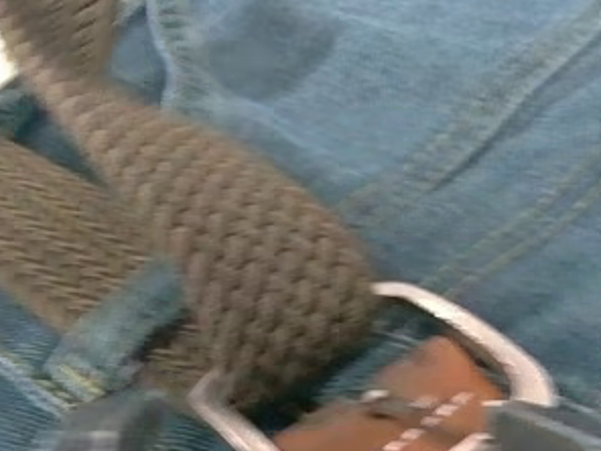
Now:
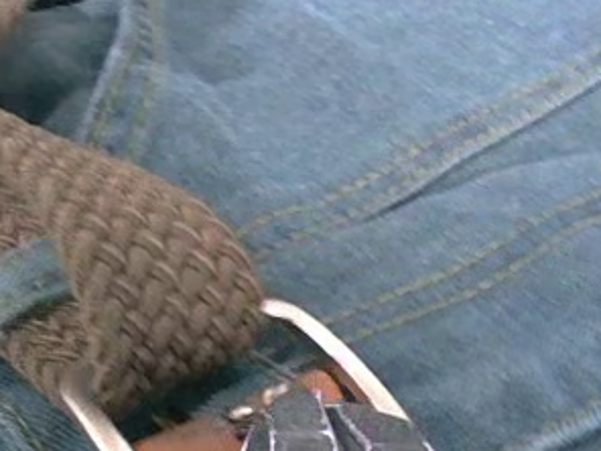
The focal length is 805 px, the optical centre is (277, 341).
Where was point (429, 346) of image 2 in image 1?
[539, 269]
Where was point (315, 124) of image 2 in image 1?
[372, 111]
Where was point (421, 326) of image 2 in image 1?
[526, 253]
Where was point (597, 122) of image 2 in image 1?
out of view
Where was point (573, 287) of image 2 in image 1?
out of view
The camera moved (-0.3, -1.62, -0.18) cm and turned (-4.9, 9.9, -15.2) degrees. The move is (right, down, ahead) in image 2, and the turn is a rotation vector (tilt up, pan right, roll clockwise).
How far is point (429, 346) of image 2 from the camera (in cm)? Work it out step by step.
In image 1: (539, 269)
Lens distortion: small
Corrected for the turn = (539, 269) rotated by (4.9, -9.9, 15.2) degrees = (413, 255)
Parallax in y = 255 - 346 = -91 px
Pixels from centre = 255 - 341 = -86 px
Depth = (focal length * move down - pixels from centre * move ahead) / parallax = (805 * (-1.62) - (-86) * (-0.18)) / (-91) = (-1304.1 - 15.48) / (-91) = -1319.58 / (-91) = 14.5 cm
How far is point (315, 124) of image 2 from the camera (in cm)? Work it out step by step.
In image 1: (372, 111)
Lens distortion: small
Corrected for the turn = (372, 111) rotated by (4.9, -9.9, 15.2) degrees = (302, 54)
Parallax in y = 54 - 124 = -70 px
Pixels from centre = 54 - 341 = -287 px
Depth = (focal length * move down - pixels from centre * move ahead) / parallax = (805 * (-1.62) - (-287) * (-0.18)) / (-70) = (-1304.1 - 51.66) / (-70) = -1355.76 / (-70) = 19.4 cm
